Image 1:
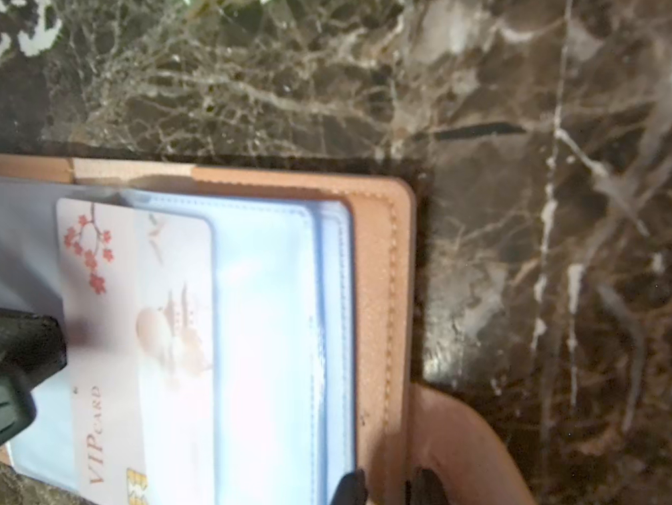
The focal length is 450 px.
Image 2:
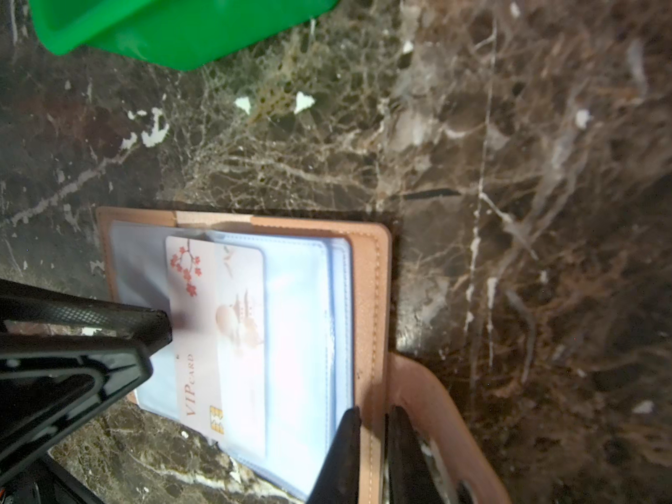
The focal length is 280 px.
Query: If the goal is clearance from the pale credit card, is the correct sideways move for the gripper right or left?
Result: right
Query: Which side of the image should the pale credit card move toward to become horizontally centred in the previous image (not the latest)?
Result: right
